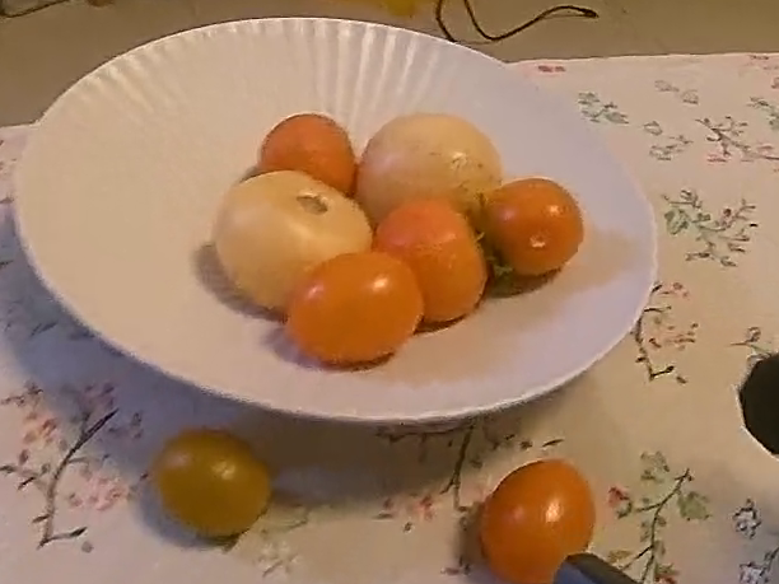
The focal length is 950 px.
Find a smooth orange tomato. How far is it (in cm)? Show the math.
Location: (357, 309)
Edges: (309, 355), (403, 262)
Span in the image = √((403 − 309)² + (355 − 262)²) = 132 px
Actual span ≈ 3.7 cm
Distance = focal length × actual span ÷ span in the image = 950 × 3.7 ÷ 132 = 26.6 cm
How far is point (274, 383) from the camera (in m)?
0.251
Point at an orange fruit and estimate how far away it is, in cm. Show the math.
Location: (427, 234)
Edges: (401, 205), (472, 309)
Span in the image = √((472 − 401)² + (309 − 205)²) = 126 px
Actual span ≈ 3.8 cm
Distance = focal length × actual span ÷ span in the image = 950 × 3.8 ÷ 126 = 28.7 cm
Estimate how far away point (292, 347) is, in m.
0.281
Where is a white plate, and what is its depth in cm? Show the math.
Location: (124, 177)
Edges: (13, 193), (655, 246)
Span in the image = √((655 − 13)² + (246 − 193)²) = 644 px
Actual span ≈ 20.8 cm
Distance = focal length × actual span ÷ span in the image = 950 × 20.8 ÷ 644 = 30.7 cm
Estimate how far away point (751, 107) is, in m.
0.423
